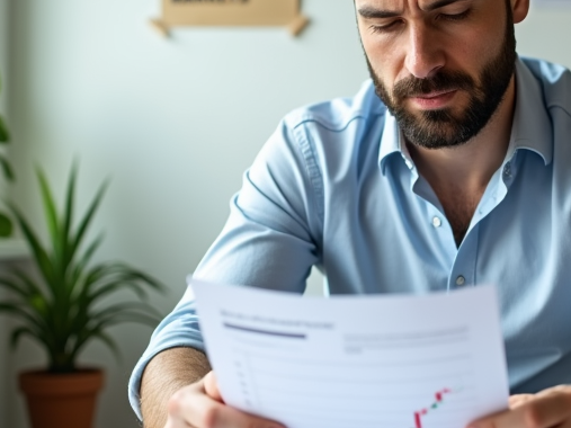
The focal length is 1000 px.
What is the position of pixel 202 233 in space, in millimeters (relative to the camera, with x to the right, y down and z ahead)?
(-244, 58, 2994)

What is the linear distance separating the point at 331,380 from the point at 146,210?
223 centimetres

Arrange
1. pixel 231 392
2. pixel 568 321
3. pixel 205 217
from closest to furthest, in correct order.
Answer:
pixel 231 392
pixel 568 321
pixel 205 217

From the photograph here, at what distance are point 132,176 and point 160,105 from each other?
0.23 metres

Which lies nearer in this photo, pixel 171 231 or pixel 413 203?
pixel 413 203

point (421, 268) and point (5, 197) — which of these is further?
point (5, 197)

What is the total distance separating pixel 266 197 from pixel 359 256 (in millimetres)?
172

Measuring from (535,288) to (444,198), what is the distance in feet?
0.70

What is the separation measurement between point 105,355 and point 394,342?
7.76 ft

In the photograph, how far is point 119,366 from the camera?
3.03 metres

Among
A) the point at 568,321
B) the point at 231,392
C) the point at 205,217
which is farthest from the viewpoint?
the point at 205,217

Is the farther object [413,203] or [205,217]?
[205,217]

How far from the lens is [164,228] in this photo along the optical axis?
300 centimetres

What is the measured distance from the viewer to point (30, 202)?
10.1 ft

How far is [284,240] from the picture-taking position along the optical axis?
1498mm

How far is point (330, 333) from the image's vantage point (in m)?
0.80

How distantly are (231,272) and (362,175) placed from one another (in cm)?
27

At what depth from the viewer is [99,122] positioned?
9.93 feet

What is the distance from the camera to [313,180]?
61.2 inches

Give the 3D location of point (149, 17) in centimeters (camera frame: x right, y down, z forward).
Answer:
(-40, -58, 300)

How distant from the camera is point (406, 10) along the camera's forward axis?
4.69ft

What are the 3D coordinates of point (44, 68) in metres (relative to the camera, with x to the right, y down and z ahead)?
(-0.71, -0.43, 3.04)

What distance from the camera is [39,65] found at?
305 centimetres
